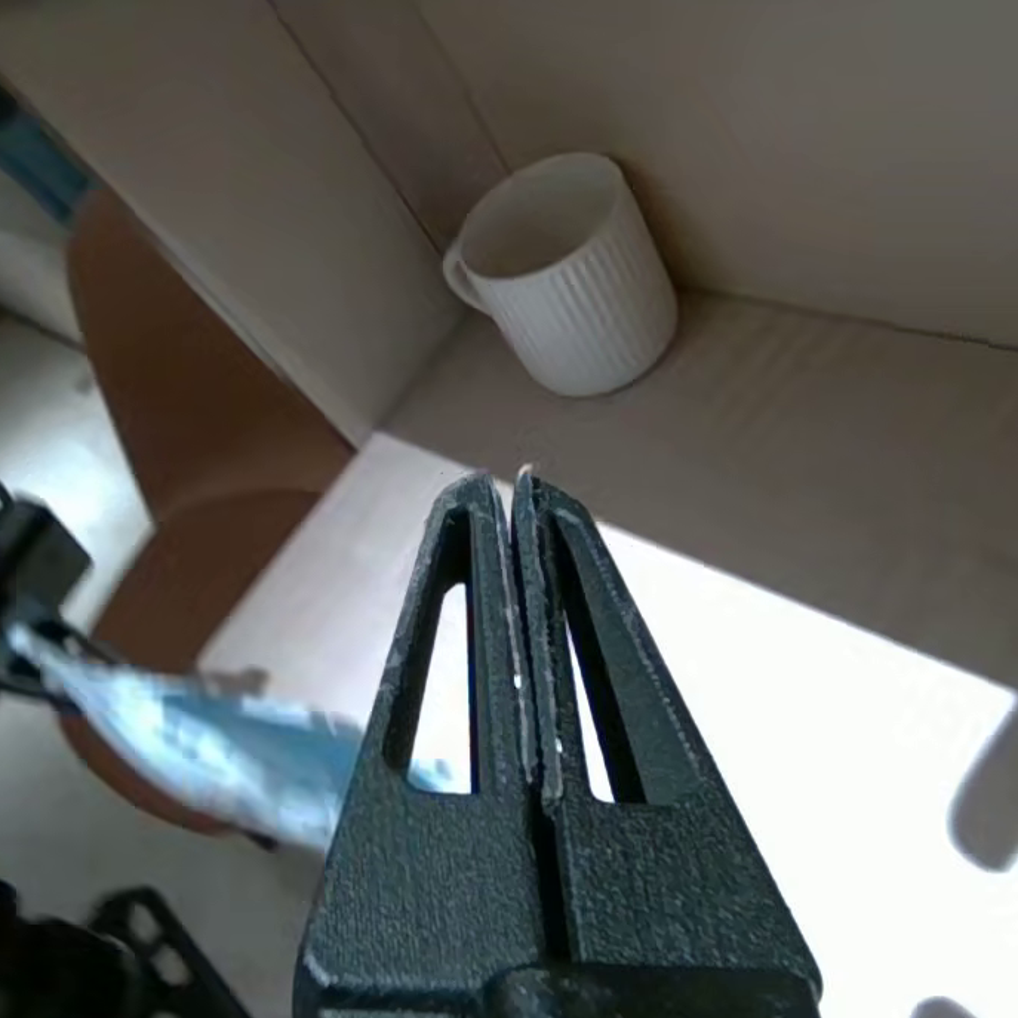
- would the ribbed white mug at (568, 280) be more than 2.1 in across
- Yes
